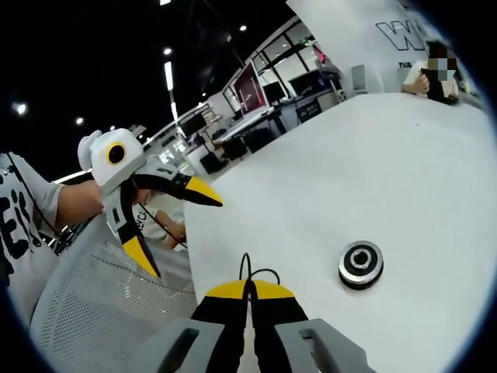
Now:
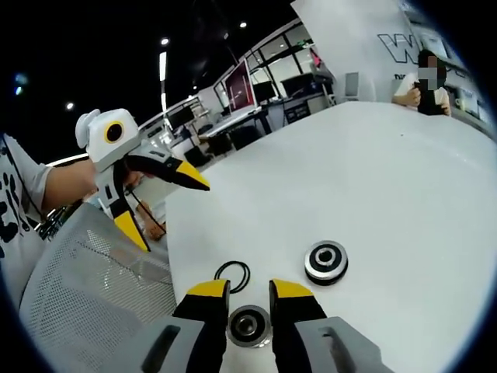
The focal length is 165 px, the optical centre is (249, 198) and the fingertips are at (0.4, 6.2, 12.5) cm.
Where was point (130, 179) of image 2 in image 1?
[139, 197]
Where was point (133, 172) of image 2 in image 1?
[142, 190]
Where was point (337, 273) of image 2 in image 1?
[373, 276]
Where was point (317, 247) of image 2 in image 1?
[351, 249]
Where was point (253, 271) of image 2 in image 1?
[282, 278]
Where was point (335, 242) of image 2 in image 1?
[370, 242]
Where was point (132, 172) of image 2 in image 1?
[141, 191]
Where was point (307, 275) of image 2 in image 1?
[341, 280]
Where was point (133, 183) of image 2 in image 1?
[143, 200]
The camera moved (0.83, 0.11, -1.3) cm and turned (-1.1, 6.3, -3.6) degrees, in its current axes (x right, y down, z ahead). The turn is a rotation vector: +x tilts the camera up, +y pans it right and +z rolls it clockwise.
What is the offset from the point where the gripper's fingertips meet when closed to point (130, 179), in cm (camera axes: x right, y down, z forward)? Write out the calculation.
Same point in image 1: (139, 197)
Lens distortion: too large to triangulate
Estimated depth ≈ 20.8 cm
Right of the camera ≈ -18.8 cm
Down from the camera ≈ -3.1 cm
From the fingertips = (right, down, depth) - fingertips = (-18.8, -3.1, 20.8) - (0.4, 6.2, 12.5) = (-19.2, -9.3, 8.3) cm
Between the fingers? no
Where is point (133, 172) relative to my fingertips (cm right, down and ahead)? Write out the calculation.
Same point in image 1: (142, 190)
Lens distortion: too large to triangulate
Estimated depth ≈ 20.8 cm
Right of the camera ≈ -18.1 cm
Down from the camera ≈ -4.1 cm
From the fingertips = (right, down, depth) - fingertips = (-18.1, -4.1, 20.8) - (0.4, 6.2, 12.5) = (-18.5, -10.3, 8.3) cm
Between the fingers? no
